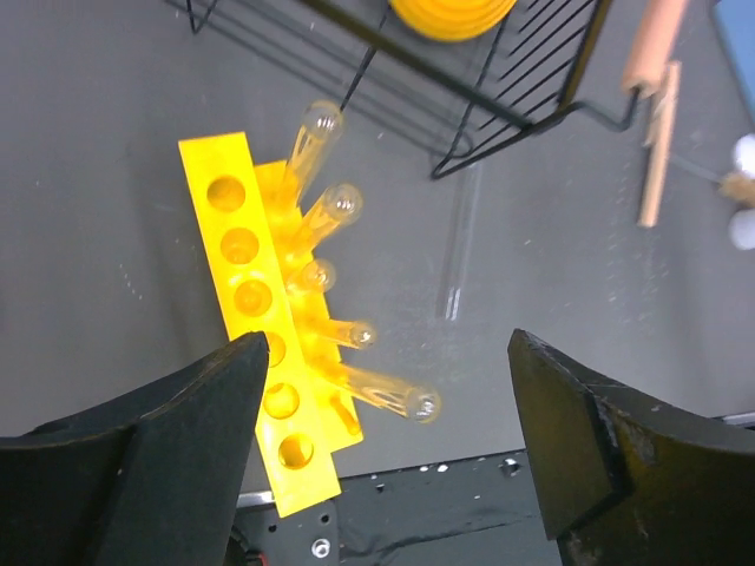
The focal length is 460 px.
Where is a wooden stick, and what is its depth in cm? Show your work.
Pixel: (664, 105)
Endpoints: (645, 227), (671, 61)
Apparent size = √((671 - 645)² + (227 - 61)²) = 168 px
Physical size ≈ 17.9 cm
Depth = focal length · physical size / apparent size = 460 · 17.9 / 168 = 49.0 cm
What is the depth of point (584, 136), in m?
0.463
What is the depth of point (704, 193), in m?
0.508
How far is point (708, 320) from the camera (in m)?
0.501
